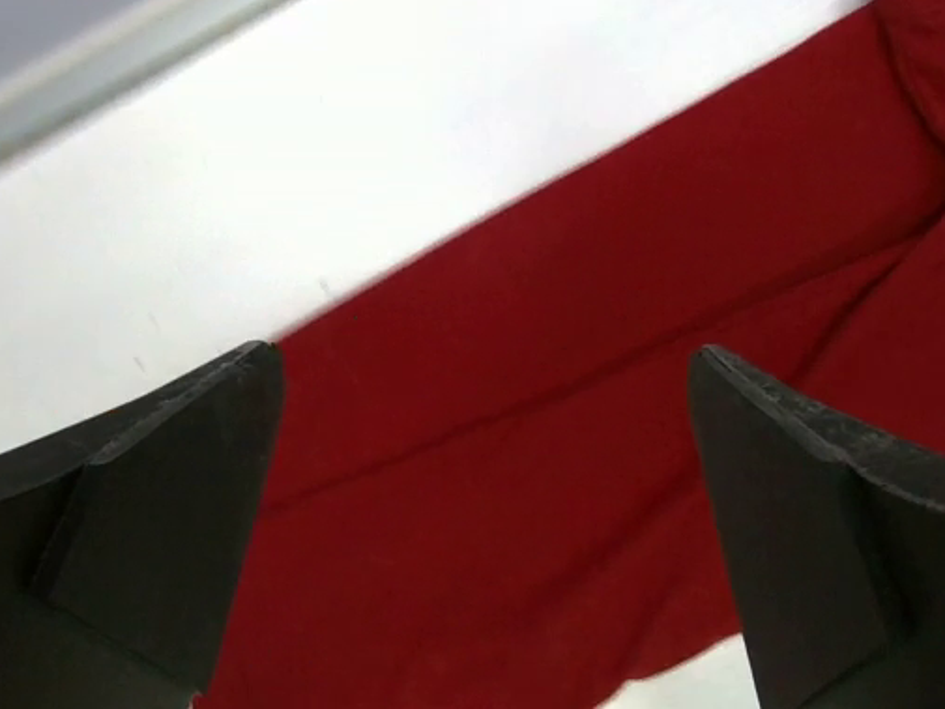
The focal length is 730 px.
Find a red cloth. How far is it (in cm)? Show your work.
Pixel: (483, 535)
Edges: (529, 197), (734, 618)
Size in pixels = √((734 - 529)² + (618 - 197)²) = 468 px
Actual size ≈ 19.9 cm
Depth = focal length · actual size / size in pixels = 730 · 19.9 / 468 = 31.0 cm
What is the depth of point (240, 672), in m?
0.319
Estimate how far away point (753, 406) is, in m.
0.107
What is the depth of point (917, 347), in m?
0.307
